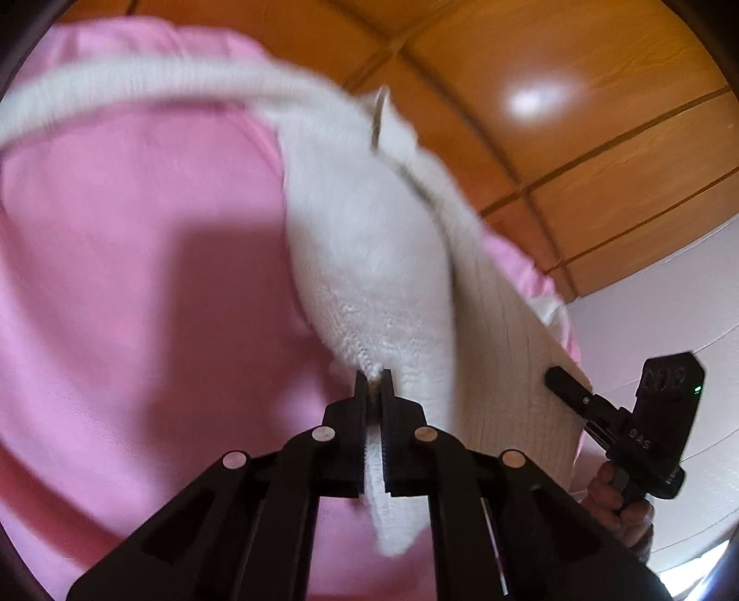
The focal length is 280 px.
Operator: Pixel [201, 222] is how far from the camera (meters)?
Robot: 0.133 meters
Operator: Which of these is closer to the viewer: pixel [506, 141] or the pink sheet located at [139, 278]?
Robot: the pink sheet located at [139, 278]
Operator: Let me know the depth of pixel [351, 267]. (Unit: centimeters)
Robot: 16.8 centimeters
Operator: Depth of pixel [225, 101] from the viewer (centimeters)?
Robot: 16.7 centimeters
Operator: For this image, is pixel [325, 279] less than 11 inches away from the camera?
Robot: yes
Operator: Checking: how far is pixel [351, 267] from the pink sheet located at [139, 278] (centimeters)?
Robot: 11.9 centimeters
